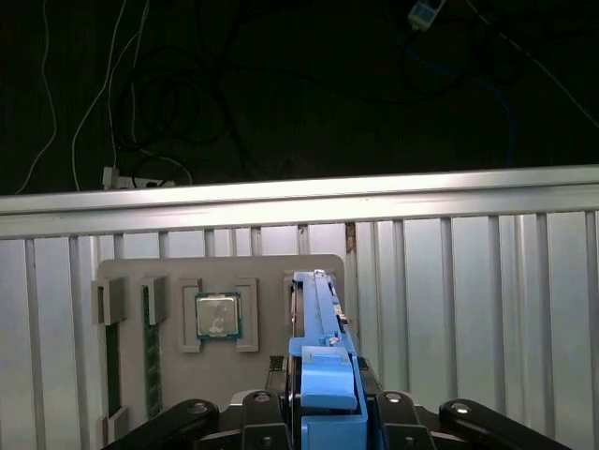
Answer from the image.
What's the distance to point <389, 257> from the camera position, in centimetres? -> 31.2 cm
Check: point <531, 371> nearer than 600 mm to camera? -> yes
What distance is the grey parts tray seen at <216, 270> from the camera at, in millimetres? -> 308 mm
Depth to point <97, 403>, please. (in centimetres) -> 31.9 cm
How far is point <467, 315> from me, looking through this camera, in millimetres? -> 310 mm
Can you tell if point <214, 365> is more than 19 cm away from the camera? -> yes
